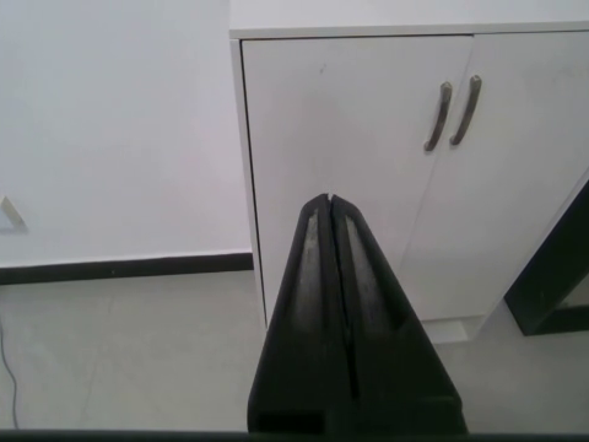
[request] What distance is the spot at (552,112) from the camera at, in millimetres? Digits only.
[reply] 486
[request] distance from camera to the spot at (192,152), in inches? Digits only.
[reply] 31.7
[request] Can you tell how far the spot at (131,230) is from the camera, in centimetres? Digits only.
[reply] 95.3
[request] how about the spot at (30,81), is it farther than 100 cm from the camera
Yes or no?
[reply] No
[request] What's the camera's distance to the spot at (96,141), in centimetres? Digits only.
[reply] 76.8
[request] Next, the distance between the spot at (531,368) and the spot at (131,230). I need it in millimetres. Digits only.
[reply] 1014
